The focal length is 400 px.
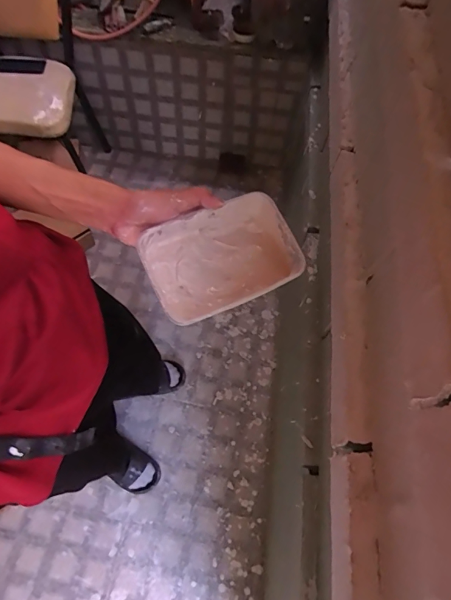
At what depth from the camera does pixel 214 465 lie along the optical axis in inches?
54.06

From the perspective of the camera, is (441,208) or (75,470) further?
(75,470)

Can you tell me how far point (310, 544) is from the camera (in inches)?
31.03

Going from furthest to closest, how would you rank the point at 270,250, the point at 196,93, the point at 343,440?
the point at 196,93, the point at 343,440, the point at 270,250

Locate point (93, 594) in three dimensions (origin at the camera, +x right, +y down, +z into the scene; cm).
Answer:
(-39.6, 88.6, 119.8)

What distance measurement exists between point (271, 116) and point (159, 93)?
476mm

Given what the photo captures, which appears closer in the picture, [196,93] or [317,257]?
[317,257]

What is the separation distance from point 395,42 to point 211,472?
126.5cm

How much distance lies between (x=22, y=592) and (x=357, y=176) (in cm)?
149.2

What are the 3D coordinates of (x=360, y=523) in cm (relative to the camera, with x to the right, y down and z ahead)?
(18.3, 30.2, 54.3)

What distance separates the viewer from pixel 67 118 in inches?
55.06

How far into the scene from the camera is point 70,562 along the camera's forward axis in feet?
3.982

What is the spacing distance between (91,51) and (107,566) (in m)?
1.740

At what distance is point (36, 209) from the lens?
1.450ft

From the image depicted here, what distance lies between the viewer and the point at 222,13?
140.3 centimetres

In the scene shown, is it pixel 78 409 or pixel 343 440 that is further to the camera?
pixel 343 440

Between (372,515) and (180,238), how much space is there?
0.448 metres

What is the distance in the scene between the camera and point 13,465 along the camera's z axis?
41.6 cm

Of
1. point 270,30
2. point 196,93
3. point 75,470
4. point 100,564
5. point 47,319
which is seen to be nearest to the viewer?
point 47,319

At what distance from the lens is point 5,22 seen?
4.317ft

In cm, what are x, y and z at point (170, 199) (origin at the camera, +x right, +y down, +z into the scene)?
(-5.9, -10.8, 43.5)

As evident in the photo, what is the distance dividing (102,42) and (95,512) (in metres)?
1.606

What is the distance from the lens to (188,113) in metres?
1.656
